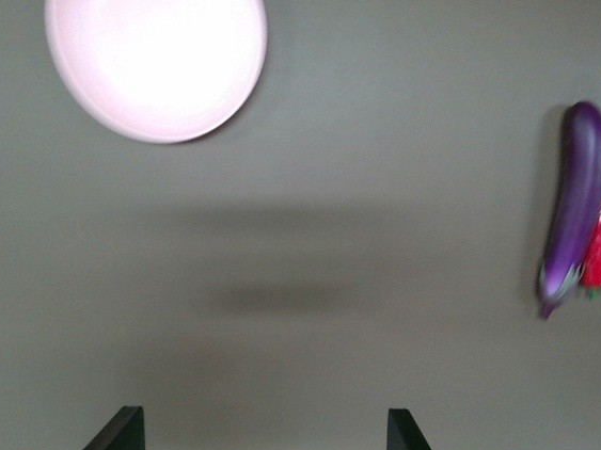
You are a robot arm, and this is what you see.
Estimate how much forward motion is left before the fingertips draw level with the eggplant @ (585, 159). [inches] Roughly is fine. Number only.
11
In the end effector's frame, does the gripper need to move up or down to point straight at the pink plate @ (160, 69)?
up
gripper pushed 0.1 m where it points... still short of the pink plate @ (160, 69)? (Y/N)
Y
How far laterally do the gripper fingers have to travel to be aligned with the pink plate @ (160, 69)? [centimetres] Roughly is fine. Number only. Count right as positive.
-12
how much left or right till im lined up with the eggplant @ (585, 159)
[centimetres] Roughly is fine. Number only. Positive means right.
32
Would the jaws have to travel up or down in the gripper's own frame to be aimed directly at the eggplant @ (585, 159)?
up
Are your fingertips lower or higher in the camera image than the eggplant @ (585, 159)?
lower
